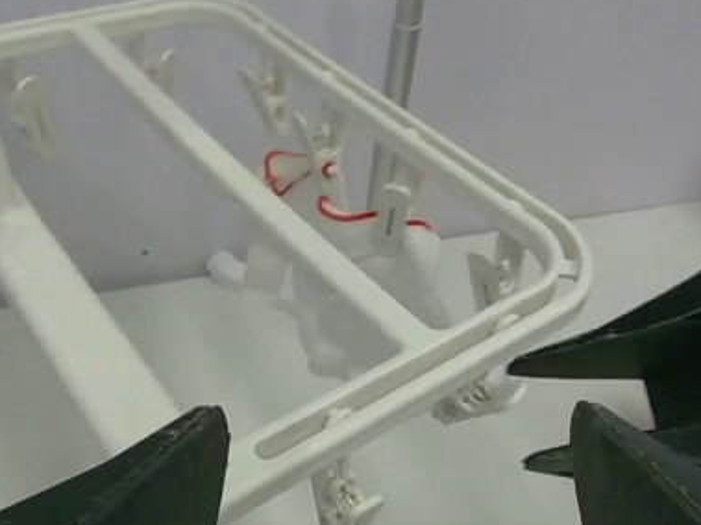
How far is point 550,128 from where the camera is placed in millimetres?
889

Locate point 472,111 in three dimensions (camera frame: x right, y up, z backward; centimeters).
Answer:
(13.9, 17.0, -83.2)

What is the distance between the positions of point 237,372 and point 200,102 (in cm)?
26.9

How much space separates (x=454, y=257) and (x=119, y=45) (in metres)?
0.567

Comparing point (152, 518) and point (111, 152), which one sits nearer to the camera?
point (152, 518)

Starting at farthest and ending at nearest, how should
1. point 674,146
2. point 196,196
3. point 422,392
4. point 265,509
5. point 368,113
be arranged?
point 674,146 > point 196,196 > point 265,509 > point 368,113 > point 422,392

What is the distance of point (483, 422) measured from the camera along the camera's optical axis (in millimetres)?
731

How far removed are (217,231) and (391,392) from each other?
0.619m

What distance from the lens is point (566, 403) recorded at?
762mm

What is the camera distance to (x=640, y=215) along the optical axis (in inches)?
41.33

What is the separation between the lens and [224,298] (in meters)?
0.826

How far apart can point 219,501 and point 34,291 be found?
145 millimetres

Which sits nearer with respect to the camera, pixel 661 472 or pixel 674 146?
pixel 661 472

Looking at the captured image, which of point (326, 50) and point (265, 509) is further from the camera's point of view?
point (326, 50)

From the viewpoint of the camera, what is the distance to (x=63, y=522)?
8.5 cm

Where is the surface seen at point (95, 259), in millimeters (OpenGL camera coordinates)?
(-274, 2, -795)

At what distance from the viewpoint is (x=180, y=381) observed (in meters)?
0.733

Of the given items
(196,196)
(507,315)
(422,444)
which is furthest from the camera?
(196,196)

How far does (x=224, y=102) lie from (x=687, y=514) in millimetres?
683

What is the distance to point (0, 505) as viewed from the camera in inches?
24.13

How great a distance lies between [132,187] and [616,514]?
702 millimetres

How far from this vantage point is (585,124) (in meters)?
0.908

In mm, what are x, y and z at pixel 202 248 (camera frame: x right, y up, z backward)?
(-167, 14, -835)
